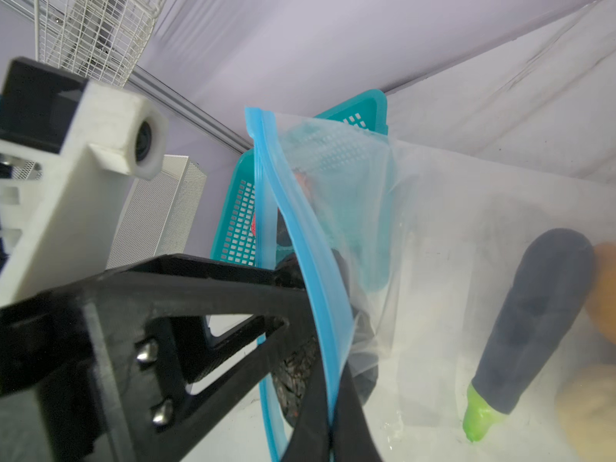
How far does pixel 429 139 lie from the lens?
35.9 cm

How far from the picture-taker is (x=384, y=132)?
291mm

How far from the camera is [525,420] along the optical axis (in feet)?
0.669

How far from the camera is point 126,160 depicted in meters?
0.105

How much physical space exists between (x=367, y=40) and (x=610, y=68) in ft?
0.966

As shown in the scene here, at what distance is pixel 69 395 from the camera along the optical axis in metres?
0.084

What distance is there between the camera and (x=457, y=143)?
12.96 inches

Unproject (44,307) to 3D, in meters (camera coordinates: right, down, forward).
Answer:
(-0.085, 0.023, 0.092)

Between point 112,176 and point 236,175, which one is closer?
point 112,176

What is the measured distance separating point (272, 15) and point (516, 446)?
0.564 meters

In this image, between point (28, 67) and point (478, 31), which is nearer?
point (28, 67)

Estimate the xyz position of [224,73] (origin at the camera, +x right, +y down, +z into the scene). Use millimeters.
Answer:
(-167, -301, 534)

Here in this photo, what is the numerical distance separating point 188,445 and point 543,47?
0.468 metres

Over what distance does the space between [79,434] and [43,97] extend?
10.5 centimetres

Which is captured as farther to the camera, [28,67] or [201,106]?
[201,106]

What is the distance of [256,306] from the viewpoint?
0.344 feet

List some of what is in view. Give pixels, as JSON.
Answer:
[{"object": "dark eggplant", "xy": [538, 320]}, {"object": "light-blue zipper", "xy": [278, 188]}]

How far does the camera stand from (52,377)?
0.083 meters
